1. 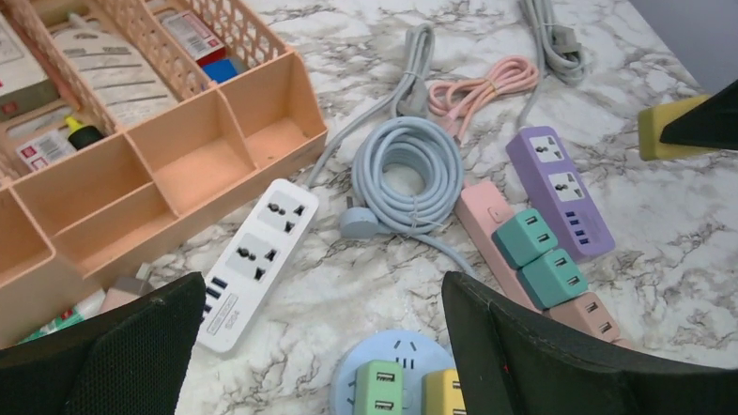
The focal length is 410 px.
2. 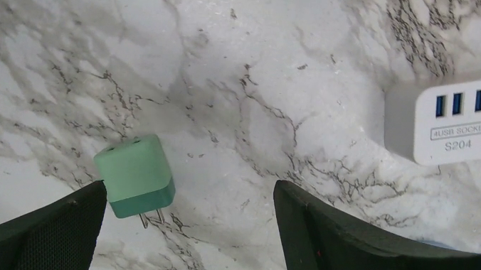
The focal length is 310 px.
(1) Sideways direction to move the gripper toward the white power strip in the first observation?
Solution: left
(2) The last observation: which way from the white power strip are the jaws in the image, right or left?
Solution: left
